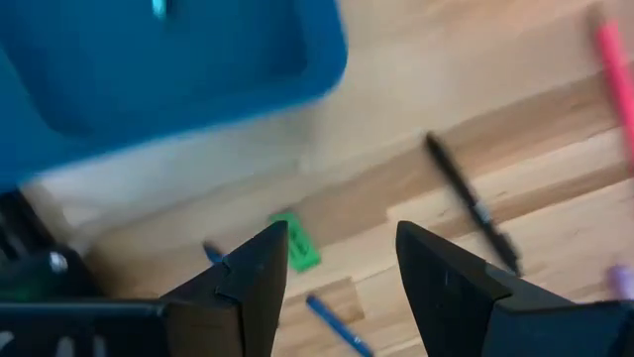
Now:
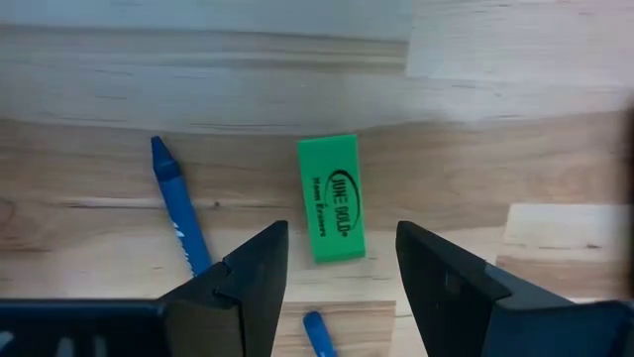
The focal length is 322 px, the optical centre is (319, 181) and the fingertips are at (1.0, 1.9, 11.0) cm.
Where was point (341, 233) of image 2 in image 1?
[303, 255]
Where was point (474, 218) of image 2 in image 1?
[368, 223]
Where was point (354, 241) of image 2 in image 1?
[311, 256]
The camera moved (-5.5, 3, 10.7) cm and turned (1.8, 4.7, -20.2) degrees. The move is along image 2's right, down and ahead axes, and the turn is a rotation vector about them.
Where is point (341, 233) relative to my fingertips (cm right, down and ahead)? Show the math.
Same point in image 1: (303, 255)
Lens distortion: small
With the camera's turn undone = (303, 255) rotated by (-1.8, -4.7, 20.2) degrees = (250, 251)
Parallax in x = 250 - 341 = -91 px
Pixels from centre = 250 - 319 = -69 px
Depth = (focal length × move right - pixels from centre × move ahead) / parallax = (322 × (-5.5) - (-69) × 10.7) / (-91) = (-1771 - (-738.3)) / (-91) = -1032.7 / (-91) = 11.3 cm
Right of the camera = (x - centre x) × depth / focal length = (341 - 319) × 11.3 / 322 = 0.8 cm
Down from the camera = (y - centre y) × depth / focal length = (233 - 181) × 11.3 / 322 = 1.8 cm
Offset = (right, down, depth) - fingertips = (0.8, 1.8, 11.3) - (1.0, 1.9, 11.0) = (-0.2, -0.1, 0.3) cm
Between the fingers? yes
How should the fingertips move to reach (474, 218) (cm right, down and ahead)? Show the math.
Same point in image 1: (368, 223)
Lens distortion: small
With the camera's turn undone = (368, 223) rotated by (-1.8, -4.7, 20.2) degrees = (323, 243)
Parallax in x = 323 - 474 = -151 px
Pixels from centre = 323 - 319 = 4 px
Depth = (focal length × move right - pixels from centre × move ahead) / parallax = (322 × (-5.5) - 4 × 10.7) / (-151) = (-1771 - 42.8) / (-151) = -1813.8 / (-151) = 12.0 cm
Right of the camera = (x - centre x) × depth / focal length = (474 - 319) × 12.0 / 322 = 5.8 cm
Down from the camera = (y - centre y) × depth / focal length = (218 - 181) × 12.0 / 322 = 1.4 cm
Offset = (right, down, depth) - fingertips = (5.8, 1.4, 12.0) - (1.0, 1.9, 11.0) = (4.8, -0.5, 1.0) cm
Between the fingers? maybe
